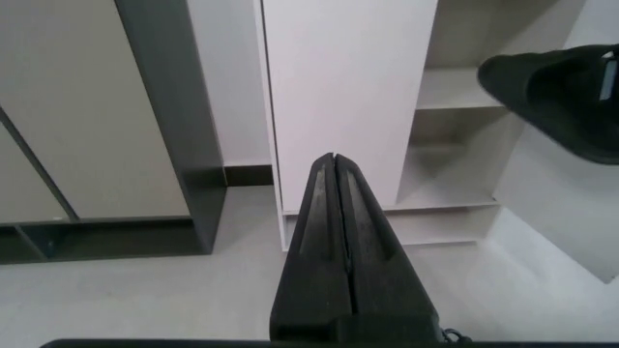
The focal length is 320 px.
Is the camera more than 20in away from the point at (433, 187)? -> Yes
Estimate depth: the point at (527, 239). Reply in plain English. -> Roughly 29.4in from the viewpoint.
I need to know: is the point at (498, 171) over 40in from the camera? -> No
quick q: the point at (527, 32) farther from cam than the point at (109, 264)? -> No
